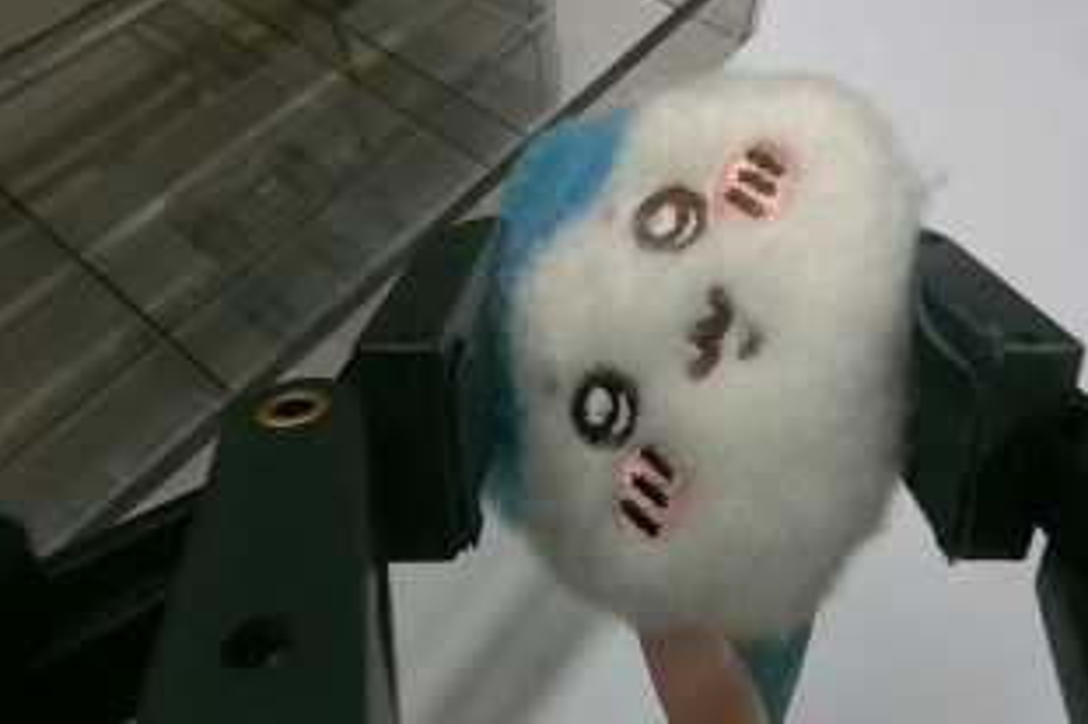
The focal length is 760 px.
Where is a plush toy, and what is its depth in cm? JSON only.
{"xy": [711, 208], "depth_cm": 9.1}
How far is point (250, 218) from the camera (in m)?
0.189
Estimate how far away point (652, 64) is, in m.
0.157
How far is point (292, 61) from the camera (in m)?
0.177
